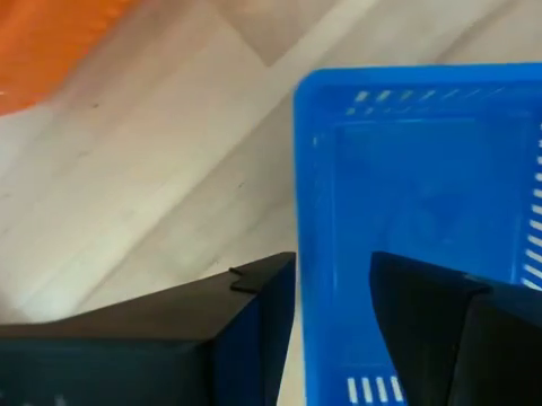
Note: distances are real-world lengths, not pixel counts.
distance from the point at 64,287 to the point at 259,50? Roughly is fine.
14 centimetres.
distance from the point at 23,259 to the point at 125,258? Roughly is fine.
5 centimetres.
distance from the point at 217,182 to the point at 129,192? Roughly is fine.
4 centimetres.
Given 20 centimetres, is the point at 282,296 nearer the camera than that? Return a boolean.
True
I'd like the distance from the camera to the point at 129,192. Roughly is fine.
17 centimetres.
